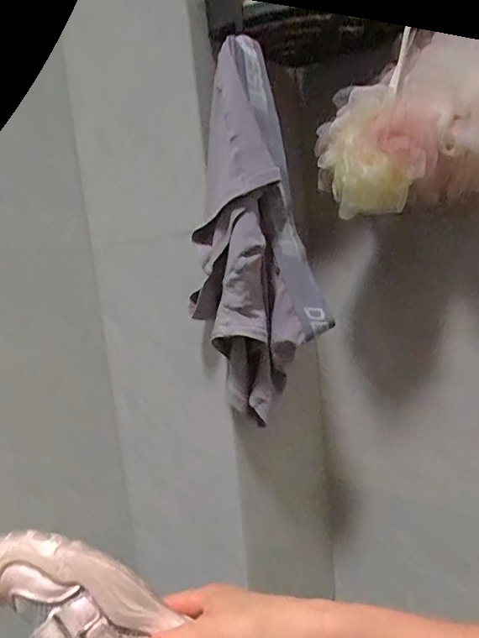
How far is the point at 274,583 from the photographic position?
64.8 cm

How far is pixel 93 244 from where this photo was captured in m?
0.681

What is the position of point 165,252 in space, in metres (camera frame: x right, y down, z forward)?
(-0.089, -0.081, 0.605)

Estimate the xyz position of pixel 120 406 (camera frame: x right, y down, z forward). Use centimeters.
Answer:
(-16.8, 12.4, 71.0)

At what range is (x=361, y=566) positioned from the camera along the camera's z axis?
29.57 inches

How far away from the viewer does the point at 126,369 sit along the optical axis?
2.266ft

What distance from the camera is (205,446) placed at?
631mm

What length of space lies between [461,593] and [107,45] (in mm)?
837

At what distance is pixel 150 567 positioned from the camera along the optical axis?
2.308ft

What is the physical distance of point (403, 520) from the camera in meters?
0.729

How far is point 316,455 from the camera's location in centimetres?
76.2

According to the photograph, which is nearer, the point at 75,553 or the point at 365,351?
the point at 75,553

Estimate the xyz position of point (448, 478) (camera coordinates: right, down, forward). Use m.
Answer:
(0.289, 0.221, 0.694)

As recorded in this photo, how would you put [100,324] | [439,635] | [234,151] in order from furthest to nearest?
1. [100,324]
2. [234,151]
3. [439,635]

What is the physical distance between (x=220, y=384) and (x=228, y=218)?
0.659ft

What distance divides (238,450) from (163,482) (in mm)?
153

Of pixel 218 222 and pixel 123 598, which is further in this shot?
pixel 218 222

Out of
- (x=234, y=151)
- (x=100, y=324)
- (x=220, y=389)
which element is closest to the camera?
(x=234, y=151)

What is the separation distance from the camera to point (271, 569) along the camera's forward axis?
2.115ft

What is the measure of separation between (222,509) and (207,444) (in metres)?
0.087

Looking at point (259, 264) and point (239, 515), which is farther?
point (239, 515)

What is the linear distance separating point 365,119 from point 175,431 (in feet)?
1.436

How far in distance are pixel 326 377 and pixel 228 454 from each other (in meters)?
0.216
